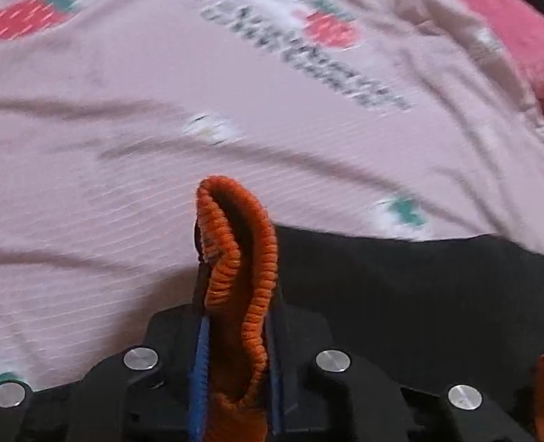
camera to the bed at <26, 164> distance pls About 18.6 cm.
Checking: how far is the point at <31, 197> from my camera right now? About 18.0 cm.
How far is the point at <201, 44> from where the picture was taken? About 29.6 cm.
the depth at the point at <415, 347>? About 23.7 cm.
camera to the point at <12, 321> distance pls About 15.0 cm.
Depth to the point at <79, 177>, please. About 19.9 cm.
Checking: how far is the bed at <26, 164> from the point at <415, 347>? About 23.7 cm.
